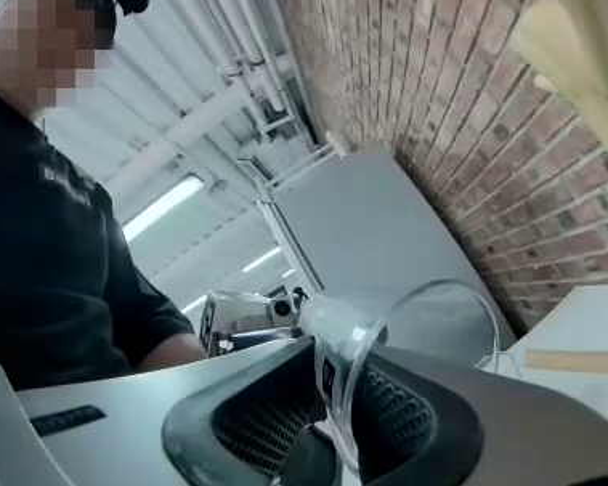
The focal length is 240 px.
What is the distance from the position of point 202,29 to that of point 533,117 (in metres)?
1.522

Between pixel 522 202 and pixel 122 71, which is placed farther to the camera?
pixel 122 71

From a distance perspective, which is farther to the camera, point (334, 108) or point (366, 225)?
point (334, 108)

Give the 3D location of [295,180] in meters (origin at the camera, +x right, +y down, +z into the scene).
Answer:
(-0.057, -0.417, 1.589)

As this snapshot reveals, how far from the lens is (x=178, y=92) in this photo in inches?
64.26

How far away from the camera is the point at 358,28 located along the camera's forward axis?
0.605 meters

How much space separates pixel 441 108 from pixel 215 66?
70.92 inches

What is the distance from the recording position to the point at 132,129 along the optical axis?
1.699m

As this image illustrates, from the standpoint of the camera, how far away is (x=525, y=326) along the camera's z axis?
0.677 metres

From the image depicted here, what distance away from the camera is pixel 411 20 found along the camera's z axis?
1.323 ft

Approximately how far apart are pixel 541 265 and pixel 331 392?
717 millimetres

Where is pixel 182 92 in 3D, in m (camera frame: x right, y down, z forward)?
(-1.005, -1.182, 1.646)

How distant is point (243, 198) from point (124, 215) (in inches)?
61.38

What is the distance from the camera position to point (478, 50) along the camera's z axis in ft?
1.021

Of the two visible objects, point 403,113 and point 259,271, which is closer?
point 403,113

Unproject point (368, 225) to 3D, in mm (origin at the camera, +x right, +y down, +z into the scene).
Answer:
(229, -61, 844)

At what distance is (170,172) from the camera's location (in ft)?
7.687

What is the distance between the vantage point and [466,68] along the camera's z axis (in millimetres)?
371

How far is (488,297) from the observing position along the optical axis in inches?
27.72

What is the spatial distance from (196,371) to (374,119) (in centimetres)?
112.3

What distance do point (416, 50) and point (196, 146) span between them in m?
2.259

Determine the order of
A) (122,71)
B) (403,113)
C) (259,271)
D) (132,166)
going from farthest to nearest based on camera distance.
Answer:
(259,271)
(132,166)
(122,71)
(403,113)

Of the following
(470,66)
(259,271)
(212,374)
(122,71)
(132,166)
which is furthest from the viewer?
(259,271)
